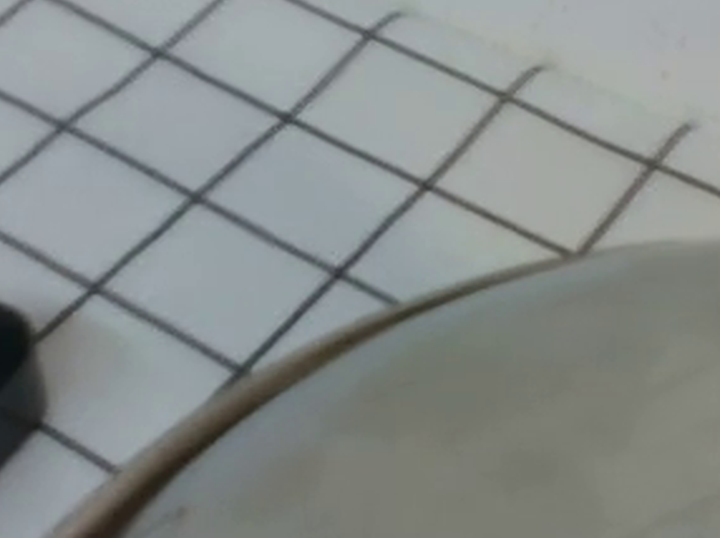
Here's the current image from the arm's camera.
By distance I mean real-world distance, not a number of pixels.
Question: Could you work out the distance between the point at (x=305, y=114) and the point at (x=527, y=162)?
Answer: 6.4 cm

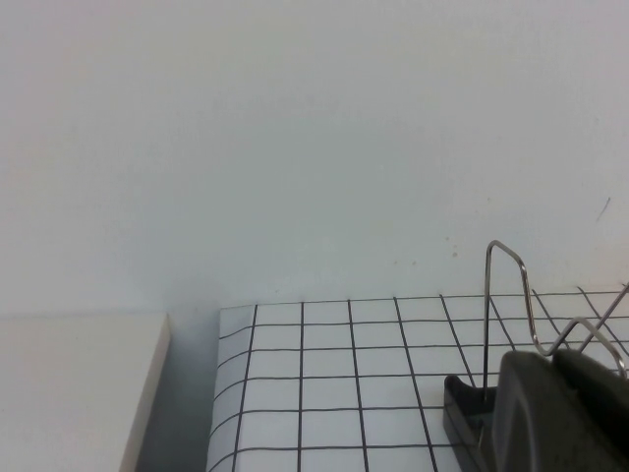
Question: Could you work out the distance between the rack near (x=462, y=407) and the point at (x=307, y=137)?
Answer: 27.0 cm

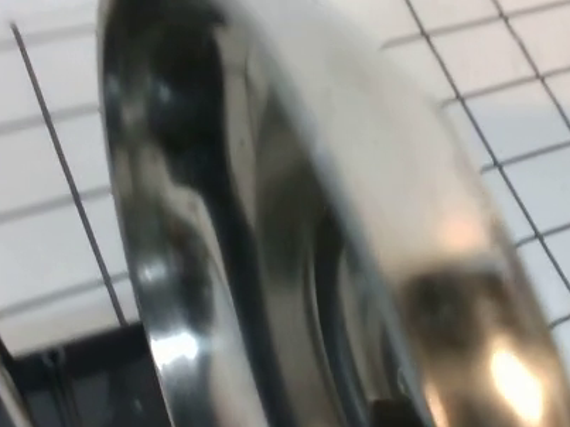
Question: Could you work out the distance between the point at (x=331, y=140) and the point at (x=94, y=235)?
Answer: 28.7 cm

